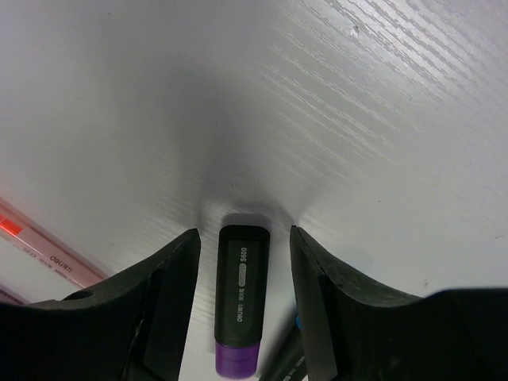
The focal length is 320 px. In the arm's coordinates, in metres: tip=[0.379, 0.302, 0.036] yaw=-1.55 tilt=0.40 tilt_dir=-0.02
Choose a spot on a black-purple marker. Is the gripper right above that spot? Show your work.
Black-purple marker: pixel (244, 245)
Going straight down, the gripper lands at: (244, 233)
Offset right in the picture ≈ 0.000 m
Offset up in the picture ≈ -0.002 m
Picture right, in the arm's axes = (cos(yaw), sin(yaw)) = (cos(-1.55), sin(-1.55)) = (0.021, -1.000)
Picture up, in the arm's axes = (-sin(yaw), cos(yaw)) = (1.000, 0.021)
Move = offset right × picture right + offset up × picture up = 0.000 × (0.021, -1.000) + (-0.002) × (1.000, 0.021) = (-0.002, 0.000) m
Target = tip + move = (0.379, 0.302) + (-0.002, 0.000) = (0.377, 0.302) m
Length of the move = √((-0.002)² + 0.000²) = 0.002 m
Lined up (within 0.02 m)? 0.002 < 0.02, so yes
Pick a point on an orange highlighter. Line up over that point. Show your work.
Orange highlighter: pixel (14, 230)
Going straight down, the gripper lands at: (244, 233)
Offset right in the picture ≈ -0.108 m
Offset up in the picture ≈ 0.004 m
Picture right, in the arm's axes = (cos(yaw), sin(yaw)) = (cos(-1.55), sin(-1.55)) = (0.021, -1.000)
Picture up, in the arm's axes = (-sin(yaw), cos(yaw)) = (1.000, 0.021)
Move = offset right × picture right + offset up × picture up = -0.108 × (0.021, -1.000) + 0.004 × (1.000, 0.021) = (0.002, 0.108) m
Target = tip + move = (0.379, 0.302) + (0.002, 0.108) = (0.381, 0.410) m
Length of the move = √(0.002² + 0.108²) = 0.108 m
Lined up before the move (within 0.02 m)? 0.108 ≥ 0.02, so no
